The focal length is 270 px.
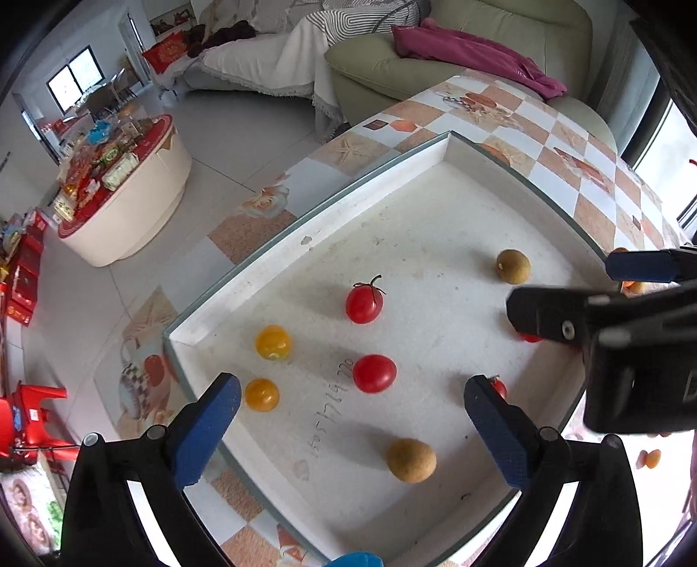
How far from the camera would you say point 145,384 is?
0.521ft

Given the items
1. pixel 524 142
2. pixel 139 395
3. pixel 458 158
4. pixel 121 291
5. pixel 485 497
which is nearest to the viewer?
pixel 485 497

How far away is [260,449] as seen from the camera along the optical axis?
0.14m

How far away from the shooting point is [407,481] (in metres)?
0.11

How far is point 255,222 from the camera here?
0.699ft

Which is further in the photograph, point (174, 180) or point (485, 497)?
point (174, 180)

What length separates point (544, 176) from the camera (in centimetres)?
22.6

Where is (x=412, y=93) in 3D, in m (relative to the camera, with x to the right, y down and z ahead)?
(0.179, -0.597, 0.605)

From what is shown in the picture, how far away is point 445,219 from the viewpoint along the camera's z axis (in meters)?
0.20

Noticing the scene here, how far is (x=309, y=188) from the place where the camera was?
225 millimetres

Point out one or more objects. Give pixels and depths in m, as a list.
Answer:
- shallow white foam tray (314,227): 0.181 m

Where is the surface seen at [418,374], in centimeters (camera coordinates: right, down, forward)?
(4.1, 4.6, 15.4)

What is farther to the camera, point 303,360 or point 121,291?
point 121,291

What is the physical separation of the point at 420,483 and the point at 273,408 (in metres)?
0.10

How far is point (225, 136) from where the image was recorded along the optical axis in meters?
1.23

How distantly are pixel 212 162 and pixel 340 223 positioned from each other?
4.380 feet

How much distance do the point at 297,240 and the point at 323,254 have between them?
23 millimetres

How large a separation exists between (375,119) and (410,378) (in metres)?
0.29
